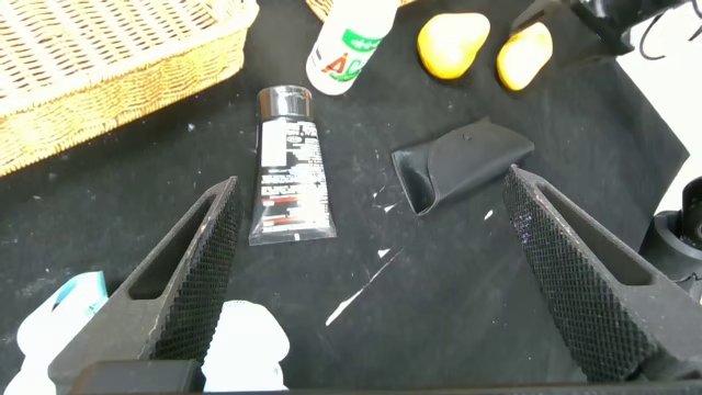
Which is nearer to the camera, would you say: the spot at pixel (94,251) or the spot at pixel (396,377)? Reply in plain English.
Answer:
The spot at pixel (94,251) is closer to the camera.
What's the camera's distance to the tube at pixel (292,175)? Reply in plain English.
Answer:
It's about 29.2 centimeters away.
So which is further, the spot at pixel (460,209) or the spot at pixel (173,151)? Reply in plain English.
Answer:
The spot at pixel (460,209) is further.
